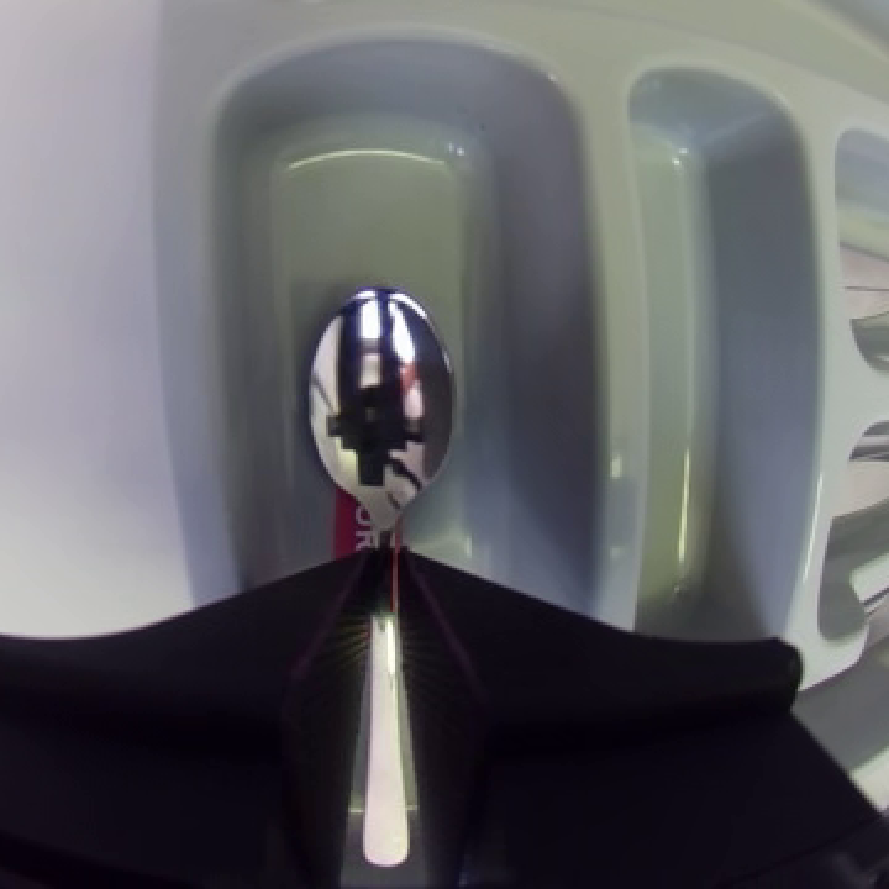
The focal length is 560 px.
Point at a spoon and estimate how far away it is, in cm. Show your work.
Location: (379, 366)
Edges: (309, 417), (450, 417)
Size in the image = 450 - 309 = 141 px
True size ≈ 2.6 cm
Depth = focal length * true size / size in the image = 560 * 2.6 / 141 = 10.3 cm
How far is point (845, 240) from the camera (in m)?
0.130
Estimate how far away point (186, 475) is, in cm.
8.4
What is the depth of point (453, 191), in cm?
10.9
